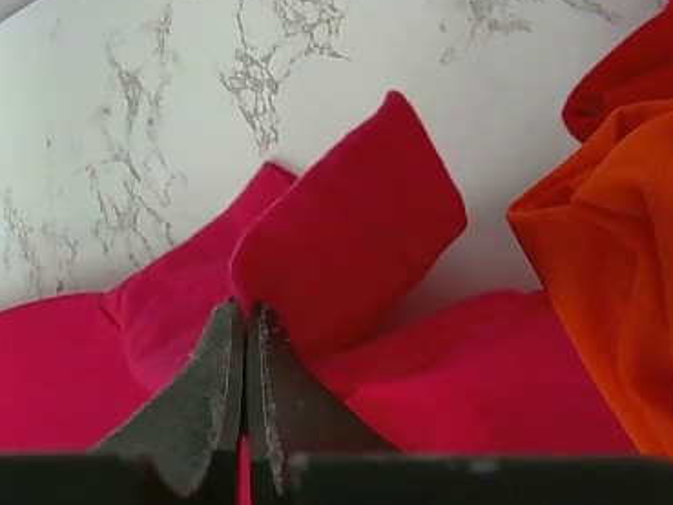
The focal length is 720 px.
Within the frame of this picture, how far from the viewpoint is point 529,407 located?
0.25 metres

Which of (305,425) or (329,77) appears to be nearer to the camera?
(305,425)

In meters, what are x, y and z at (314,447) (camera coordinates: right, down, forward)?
(-0.003, 0.022, 0.080)

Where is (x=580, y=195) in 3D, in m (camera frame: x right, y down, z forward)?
(0.055, -0.013, 0.167)

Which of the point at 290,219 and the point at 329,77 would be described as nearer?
the point at 290,219

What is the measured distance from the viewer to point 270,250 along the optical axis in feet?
0.53

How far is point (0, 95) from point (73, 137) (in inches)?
3.21

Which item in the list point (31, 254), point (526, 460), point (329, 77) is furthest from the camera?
point (31, 254)

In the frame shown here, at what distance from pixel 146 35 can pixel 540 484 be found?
358 mm

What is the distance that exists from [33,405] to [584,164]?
31.0 centimetres

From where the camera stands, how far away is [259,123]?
0.31 metres

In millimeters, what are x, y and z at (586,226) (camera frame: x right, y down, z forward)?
(58, -6, 175)

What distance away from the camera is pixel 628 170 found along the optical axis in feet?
0.53

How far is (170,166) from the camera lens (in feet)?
1.11

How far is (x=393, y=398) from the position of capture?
0.26 metres

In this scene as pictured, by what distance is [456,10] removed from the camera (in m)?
0.27

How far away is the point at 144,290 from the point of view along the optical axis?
1.090ft

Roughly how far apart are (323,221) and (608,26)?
135mm

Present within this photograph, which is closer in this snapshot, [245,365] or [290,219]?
[245,365]

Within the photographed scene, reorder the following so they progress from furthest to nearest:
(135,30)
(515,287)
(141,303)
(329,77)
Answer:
(135,30) → (141,303) → (329,77) → (515,287)

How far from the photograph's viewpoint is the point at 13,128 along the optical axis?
41.0cm

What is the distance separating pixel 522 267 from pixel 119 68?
0.765ft

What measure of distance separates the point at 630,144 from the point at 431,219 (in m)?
0.05
